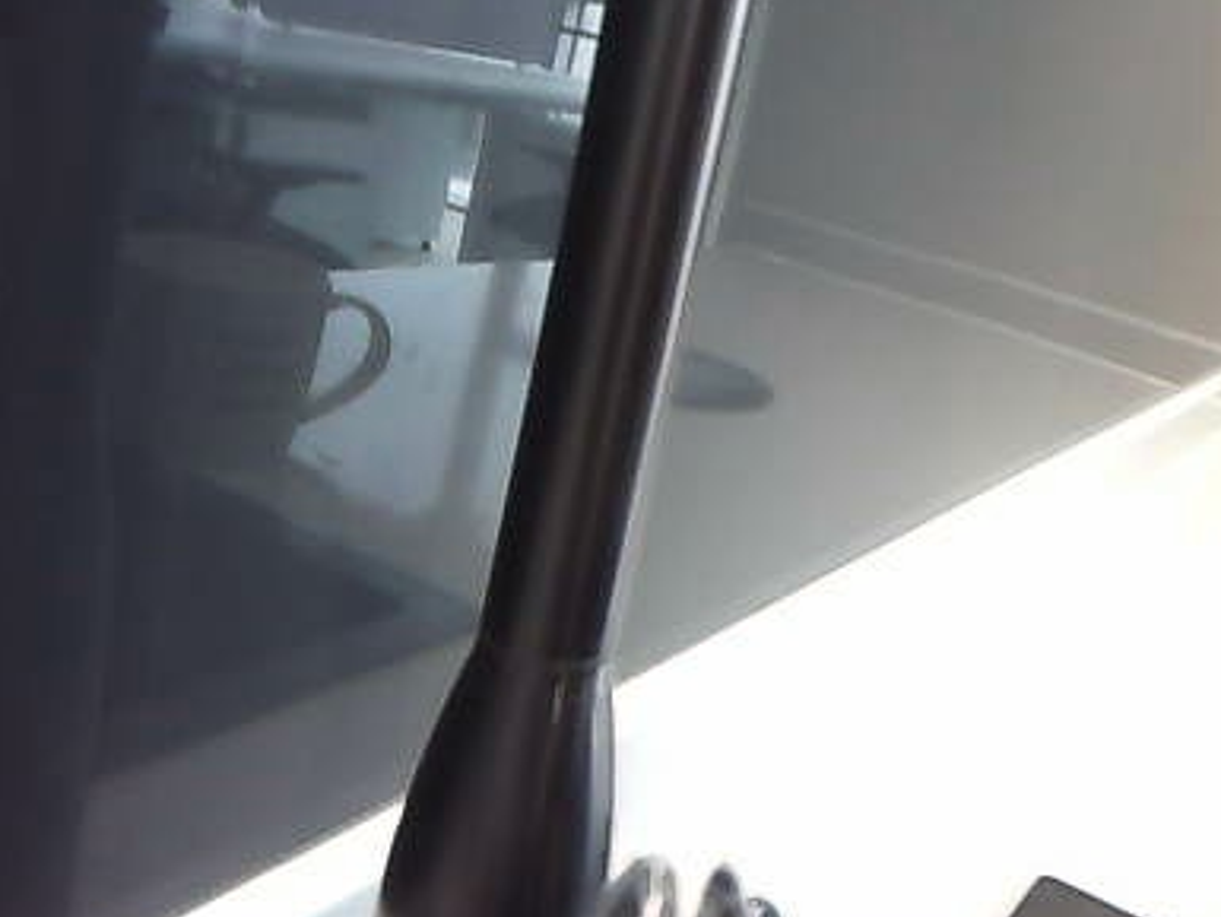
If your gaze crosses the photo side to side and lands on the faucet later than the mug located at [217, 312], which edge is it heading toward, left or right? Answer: right
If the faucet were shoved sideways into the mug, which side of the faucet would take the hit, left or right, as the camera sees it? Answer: left
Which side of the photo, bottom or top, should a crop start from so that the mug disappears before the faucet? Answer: top
